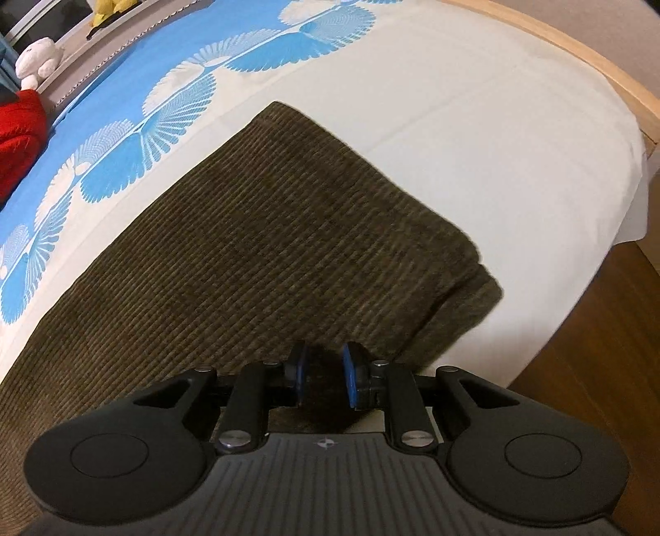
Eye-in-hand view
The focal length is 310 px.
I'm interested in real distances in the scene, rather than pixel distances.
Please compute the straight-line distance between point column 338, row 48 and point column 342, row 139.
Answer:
199 millimeters
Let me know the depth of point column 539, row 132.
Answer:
216 millimeters
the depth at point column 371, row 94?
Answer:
273 millimeters
